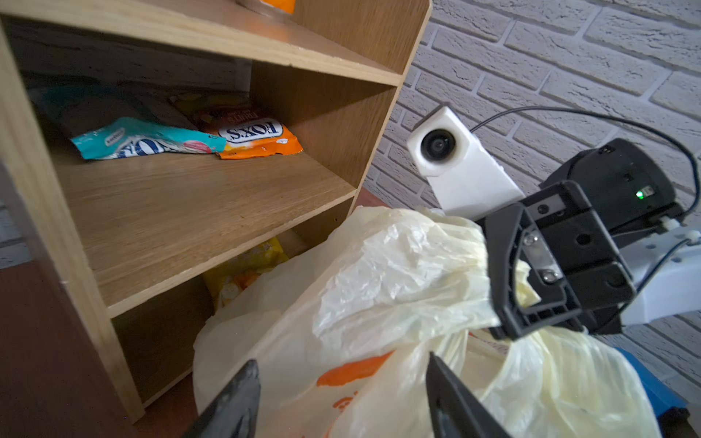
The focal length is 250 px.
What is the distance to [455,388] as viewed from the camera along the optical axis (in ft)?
0.24

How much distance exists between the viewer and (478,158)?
158 millimetres

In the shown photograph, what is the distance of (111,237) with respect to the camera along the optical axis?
0.614 feet

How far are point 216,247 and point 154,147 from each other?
0.489 feet

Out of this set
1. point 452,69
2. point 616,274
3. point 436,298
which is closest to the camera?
point 436,298

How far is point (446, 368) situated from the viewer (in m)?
0.08

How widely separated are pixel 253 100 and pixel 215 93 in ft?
0.21

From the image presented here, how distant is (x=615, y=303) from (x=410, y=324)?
4.75 inches

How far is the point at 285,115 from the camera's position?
1.348 feet

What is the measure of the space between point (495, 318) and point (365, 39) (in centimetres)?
32.6

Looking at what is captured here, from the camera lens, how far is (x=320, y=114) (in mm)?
373

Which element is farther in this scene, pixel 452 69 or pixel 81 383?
pixel 452 69

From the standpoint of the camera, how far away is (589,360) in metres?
0.12

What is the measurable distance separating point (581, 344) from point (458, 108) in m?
0.62

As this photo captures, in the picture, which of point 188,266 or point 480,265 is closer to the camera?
point 480,265

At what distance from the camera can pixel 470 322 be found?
0.321ft

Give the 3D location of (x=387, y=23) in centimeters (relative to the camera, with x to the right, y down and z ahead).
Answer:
(5.0, -22.2, 28.4)

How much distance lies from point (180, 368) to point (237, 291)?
0.10 meters

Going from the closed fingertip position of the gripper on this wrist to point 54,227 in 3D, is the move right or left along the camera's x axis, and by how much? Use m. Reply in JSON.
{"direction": "left", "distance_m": 0.127}

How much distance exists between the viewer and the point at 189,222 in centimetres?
22.3

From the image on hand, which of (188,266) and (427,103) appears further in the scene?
(427,103)

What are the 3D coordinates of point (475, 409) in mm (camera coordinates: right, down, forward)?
(36, 46, 67)

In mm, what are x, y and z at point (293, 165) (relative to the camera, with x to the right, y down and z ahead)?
(-75, -87, 366)

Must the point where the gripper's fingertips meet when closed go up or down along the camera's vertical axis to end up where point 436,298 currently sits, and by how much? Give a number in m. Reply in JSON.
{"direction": "up", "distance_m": 0.023}

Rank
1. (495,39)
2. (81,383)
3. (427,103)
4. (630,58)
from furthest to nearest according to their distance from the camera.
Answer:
(427,103) > (495,39) > (630,58) > (81,383)

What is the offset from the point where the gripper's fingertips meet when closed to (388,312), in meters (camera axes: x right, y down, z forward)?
(0.020, -0.017, 0.011)

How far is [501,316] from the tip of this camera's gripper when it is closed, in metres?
0.07
